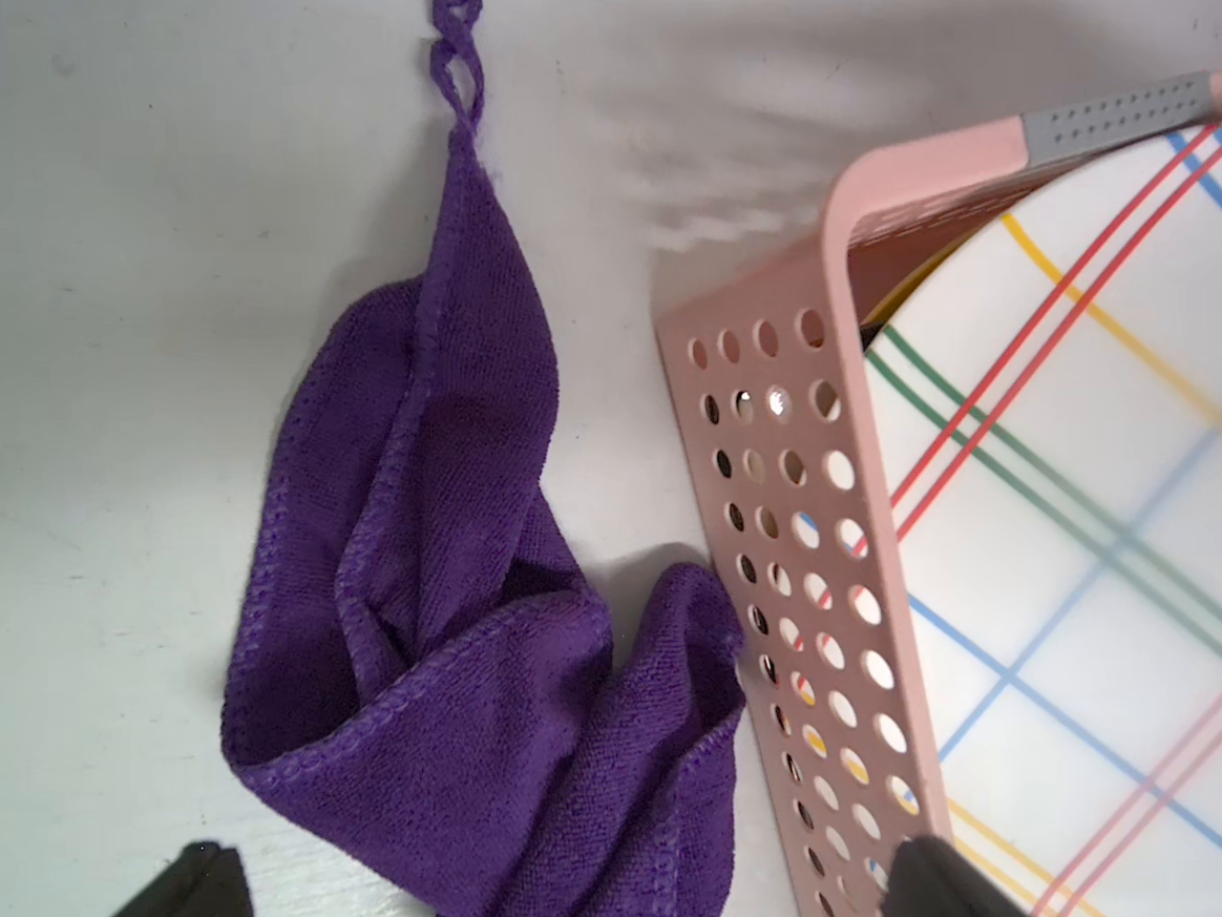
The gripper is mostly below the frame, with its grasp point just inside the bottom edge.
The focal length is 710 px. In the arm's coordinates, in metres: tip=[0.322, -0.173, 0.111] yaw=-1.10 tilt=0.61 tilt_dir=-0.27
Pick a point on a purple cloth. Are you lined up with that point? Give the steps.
Purple cloth: at (450, 703)
Going straight down, the gripper lands at: (434, 698)
Gap right in the image ≈ 0.004 m
Gap up in the image ≈ -0.002 m
Image right, in the arm's axes = (cos(yaw), sin(yaw)) = (cos(-1.10), sin(-1.10)) = (0.454, -0.891)
Image up, in the arm's axes = (-sin(yaw), cos(yaw)) = (0.891, 0.454)
Move = gap right · image right + gap up · image up = 0.004 · (0.454, -0.891) + (-0.002) · (0.891, 0.454) = (0.000, -0.004) m
Target = tip + move = (0.322, -0.173) + (0.000, -0.004) = (0.322, -0.177) m
Distance to move = √(0.000² + (-0.004)²) = 0.004 m
Lined up (within 0.02 m)? 0.004 < 0.02, so yes
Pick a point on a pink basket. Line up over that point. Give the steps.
Pink basket: at (940, 158)
Going straight down, the gripper lands at: (434, 698)
Gap right in the image ≈ 0.096 m
Gap up in the image ≈ 0.110 m
Image right, in the arm's axes = (cos(yaw), sin(yaw)) = (cos(-1.10), sin(-1.10)) = (0.454, -0.891)
Image up, in the arm's axes = (-sin(yaw), cos(yaw)) = (0.891, 0.454)
Move = gap right · image right + gap up · image up = 0.096 · (0.454, -0.891) + 0.110 · (0.891, 0.454) = (0.142, -0.036) m
Target = tip + move = (0.322, -0.173) + (0.142, -0.036) = (0.464, -0.209) m
Distance to move = √(0.142² + (-0.036)²) = 0.146 m
Lined up to begin with (within 0.02 m)? 0.146 ≥ 0.02, so no
